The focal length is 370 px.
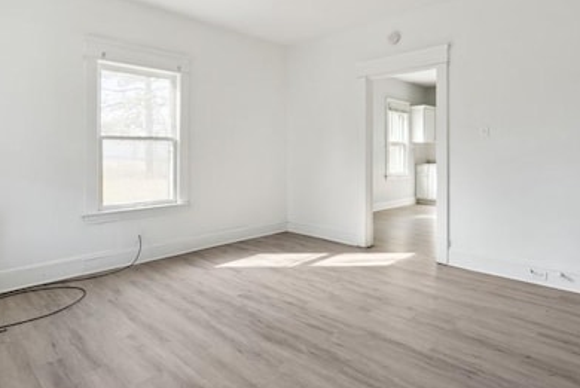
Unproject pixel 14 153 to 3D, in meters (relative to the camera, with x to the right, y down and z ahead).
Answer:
(-2.41, -0.36, 3.08)

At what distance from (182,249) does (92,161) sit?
1.48 m

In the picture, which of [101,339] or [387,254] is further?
[387,254]

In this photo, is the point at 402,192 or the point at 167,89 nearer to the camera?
the point at 167,89

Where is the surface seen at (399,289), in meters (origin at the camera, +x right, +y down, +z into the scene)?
(0.96, 0.82, 3.49)

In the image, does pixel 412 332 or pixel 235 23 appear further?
pixel 235 23

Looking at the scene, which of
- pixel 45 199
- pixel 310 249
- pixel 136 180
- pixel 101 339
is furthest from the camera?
pixel 310 249

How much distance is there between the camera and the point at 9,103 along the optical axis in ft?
9.86

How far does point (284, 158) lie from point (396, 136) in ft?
11.3

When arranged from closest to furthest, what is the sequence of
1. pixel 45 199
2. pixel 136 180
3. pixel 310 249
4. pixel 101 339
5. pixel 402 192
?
1. pixel 101 339
2. pixel 45 199
3. pixel 136 180
4. pixel 310 249
5. pixel 402 192

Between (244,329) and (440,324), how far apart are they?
1388 millimetres

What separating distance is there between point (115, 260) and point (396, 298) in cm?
276

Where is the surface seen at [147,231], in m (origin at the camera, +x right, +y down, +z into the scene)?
(-1.59, 0.39, 4.11)

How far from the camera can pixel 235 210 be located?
198 inches

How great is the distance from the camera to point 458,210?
13.2 feet

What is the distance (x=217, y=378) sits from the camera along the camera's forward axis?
2.15 meters

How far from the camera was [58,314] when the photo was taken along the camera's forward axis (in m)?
2.84

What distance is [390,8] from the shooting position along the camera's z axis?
4.01 metres

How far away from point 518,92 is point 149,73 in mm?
3800

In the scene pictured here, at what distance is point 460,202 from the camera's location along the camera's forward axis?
401 centimetres

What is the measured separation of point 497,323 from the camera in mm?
2856

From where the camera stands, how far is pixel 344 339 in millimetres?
2590

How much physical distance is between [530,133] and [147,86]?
392 centimetres
